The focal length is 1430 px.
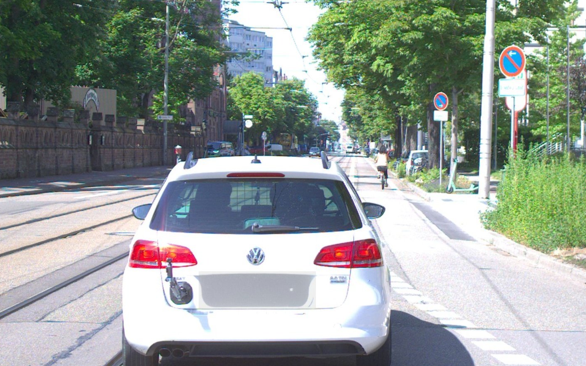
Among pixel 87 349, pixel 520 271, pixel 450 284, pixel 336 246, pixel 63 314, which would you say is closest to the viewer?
pixel 336 246

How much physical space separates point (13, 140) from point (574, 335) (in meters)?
41.9

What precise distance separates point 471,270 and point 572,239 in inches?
111

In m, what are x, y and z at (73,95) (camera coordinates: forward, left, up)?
(74.09, 11.42, 4.50)

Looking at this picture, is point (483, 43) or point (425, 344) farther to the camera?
point (483, 43)

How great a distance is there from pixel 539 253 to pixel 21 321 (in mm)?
10215

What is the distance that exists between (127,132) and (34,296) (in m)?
62.2

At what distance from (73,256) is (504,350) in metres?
9.25

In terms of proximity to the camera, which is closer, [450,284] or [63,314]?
[63,314]

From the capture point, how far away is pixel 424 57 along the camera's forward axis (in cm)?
5225

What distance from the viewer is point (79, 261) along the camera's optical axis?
18394 mm

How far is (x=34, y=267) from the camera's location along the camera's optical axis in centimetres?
1747

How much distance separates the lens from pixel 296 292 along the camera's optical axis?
8.15 metres

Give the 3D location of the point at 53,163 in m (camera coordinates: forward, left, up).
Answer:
(57.48, 9.64, 0.78)

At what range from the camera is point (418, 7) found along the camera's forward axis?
49.7 m

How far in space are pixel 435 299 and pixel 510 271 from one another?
13.2 feet

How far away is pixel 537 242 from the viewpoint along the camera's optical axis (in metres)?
21.6

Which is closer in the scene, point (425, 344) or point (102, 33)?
point (425, 344)

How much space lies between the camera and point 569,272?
723 inches

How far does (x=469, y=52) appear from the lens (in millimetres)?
49856

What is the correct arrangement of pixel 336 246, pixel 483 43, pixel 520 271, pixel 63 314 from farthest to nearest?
1. pixel 483 43
2. pixel 520 271
3. pixel 63 314
4. pixel 336 246

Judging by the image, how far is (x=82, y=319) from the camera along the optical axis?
489 inches

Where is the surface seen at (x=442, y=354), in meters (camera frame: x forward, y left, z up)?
(10.72, -1.12, -1.27)
